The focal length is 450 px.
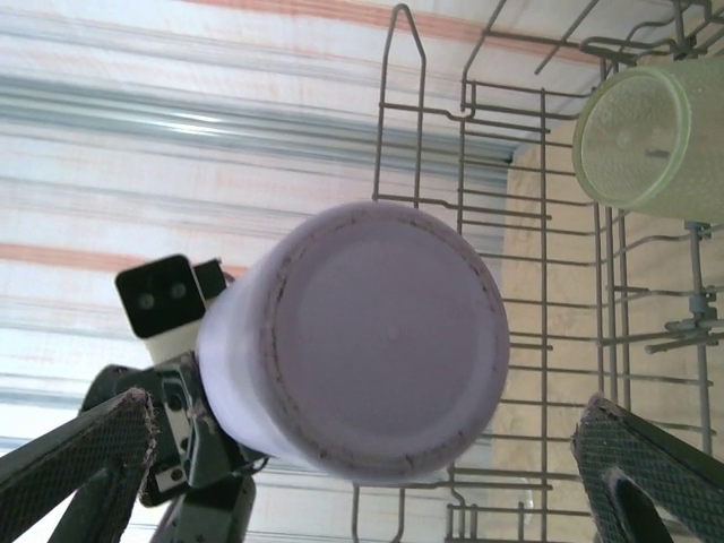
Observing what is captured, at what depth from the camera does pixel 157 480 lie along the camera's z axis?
22.8 centimetres

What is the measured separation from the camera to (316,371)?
0.09 meters

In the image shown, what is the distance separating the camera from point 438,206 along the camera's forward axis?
0.77 metres

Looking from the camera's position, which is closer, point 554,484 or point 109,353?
point 554,484

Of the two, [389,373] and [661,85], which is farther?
[661,85]

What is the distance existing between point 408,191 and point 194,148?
0.37 meters

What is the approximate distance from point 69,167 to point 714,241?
2.820 feet

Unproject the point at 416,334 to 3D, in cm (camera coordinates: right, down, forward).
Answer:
(1.2, 1.4, 9.5)

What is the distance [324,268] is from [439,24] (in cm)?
47.5

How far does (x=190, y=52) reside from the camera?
1.896 ft

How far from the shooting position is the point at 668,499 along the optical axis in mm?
67

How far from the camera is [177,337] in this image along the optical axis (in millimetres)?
258

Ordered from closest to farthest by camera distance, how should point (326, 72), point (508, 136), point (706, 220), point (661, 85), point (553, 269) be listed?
point (661, 85) → point (706, 220) → point (553, 269) → point (326, 72) → point (508, 136)

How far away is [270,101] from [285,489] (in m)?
0.62

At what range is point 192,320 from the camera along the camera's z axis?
0.26 m

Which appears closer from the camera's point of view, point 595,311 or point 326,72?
point 595,311

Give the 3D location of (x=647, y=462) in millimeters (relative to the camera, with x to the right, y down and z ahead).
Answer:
(46, 31, 71)

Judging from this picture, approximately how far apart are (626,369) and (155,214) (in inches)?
27.41

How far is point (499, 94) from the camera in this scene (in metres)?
0.60

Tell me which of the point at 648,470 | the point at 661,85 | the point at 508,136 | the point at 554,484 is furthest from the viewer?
the point at 508,136

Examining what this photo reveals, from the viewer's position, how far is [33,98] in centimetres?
71.2

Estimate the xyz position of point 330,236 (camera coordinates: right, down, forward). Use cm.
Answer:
(-0.6, -0.7, 9.3)
